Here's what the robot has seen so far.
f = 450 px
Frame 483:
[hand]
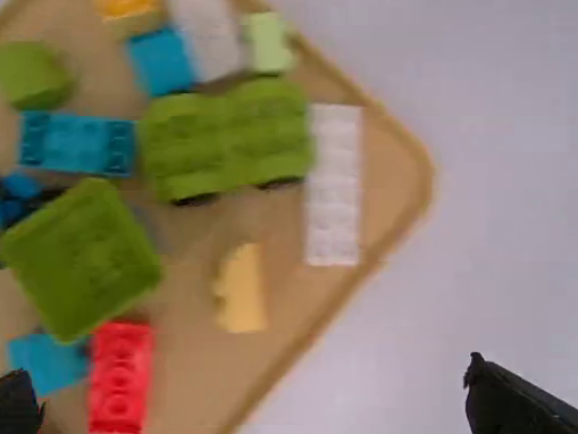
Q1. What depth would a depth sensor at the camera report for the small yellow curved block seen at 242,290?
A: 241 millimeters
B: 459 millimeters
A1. A: 241 millimeters

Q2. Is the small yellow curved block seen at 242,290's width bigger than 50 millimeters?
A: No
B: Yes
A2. A: No

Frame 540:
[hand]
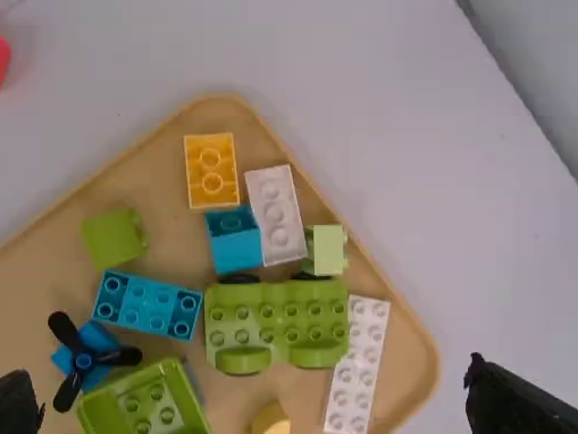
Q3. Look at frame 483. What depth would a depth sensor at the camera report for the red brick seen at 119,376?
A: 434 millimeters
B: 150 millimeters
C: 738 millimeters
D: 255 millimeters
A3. D: 255 millimeters

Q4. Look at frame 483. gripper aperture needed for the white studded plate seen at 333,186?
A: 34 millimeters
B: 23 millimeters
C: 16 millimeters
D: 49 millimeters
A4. A: 34 millimeters

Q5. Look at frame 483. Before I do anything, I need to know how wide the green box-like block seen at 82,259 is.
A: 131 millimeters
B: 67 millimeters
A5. B: 67 millimeters

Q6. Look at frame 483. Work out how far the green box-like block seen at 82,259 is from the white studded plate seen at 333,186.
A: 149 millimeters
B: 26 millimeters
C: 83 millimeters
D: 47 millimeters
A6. A: 149 millimeters

